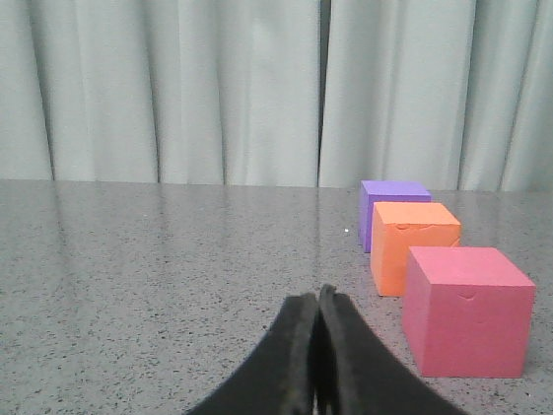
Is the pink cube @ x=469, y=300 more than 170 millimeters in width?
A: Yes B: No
B
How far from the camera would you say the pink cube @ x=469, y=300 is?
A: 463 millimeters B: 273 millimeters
B
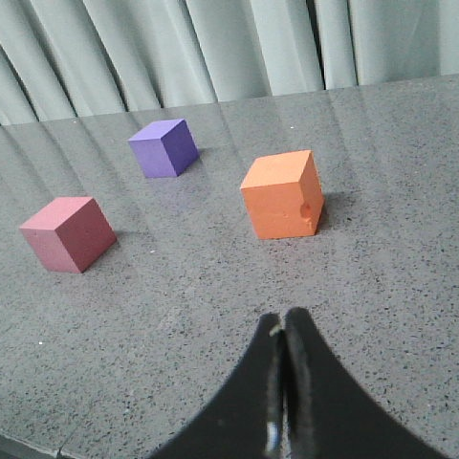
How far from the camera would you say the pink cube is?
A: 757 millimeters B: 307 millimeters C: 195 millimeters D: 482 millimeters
D
